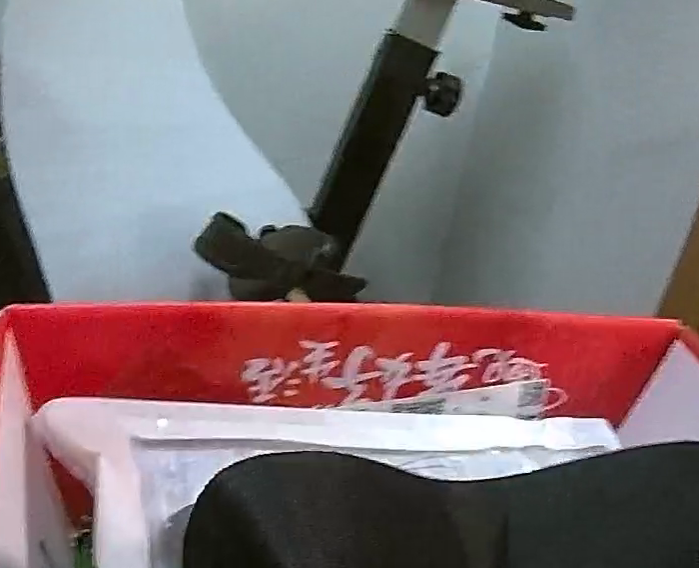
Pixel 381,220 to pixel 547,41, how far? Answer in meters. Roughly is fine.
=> 0.42 meters
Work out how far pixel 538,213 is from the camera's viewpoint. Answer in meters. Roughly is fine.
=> 1.03 meters
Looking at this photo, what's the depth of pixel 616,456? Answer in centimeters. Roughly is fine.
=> 23 centimeters
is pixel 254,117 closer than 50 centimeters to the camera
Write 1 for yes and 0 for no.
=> 0
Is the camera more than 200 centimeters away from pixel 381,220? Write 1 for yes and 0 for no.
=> 0
